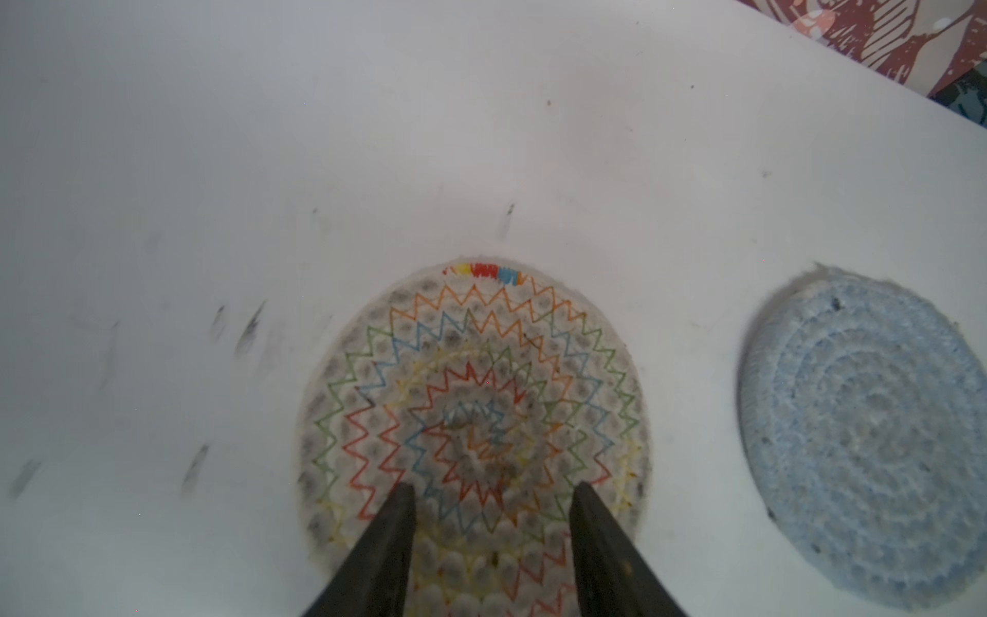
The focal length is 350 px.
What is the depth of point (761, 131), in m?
0.150
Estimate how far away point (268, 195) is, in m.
0.111
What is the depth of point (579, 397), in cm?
10.8
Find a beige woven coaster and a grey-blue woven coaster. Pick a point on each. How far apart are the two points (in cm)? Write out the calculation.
Beige woven coaster: at (476, 422), depth: about 10.3 cm
Grey-blue woven coaster: at (865, 443), depth: about 12.2 cm
Gap across the image: about 13.7 cm
Depth gap = 12.2 - 10.3 = 1.9 cm
Distance = sqrt(gap across the image^2 + depth gap^2) = sqrt(13.7^2 + 1.9^2) = 13.8 cm
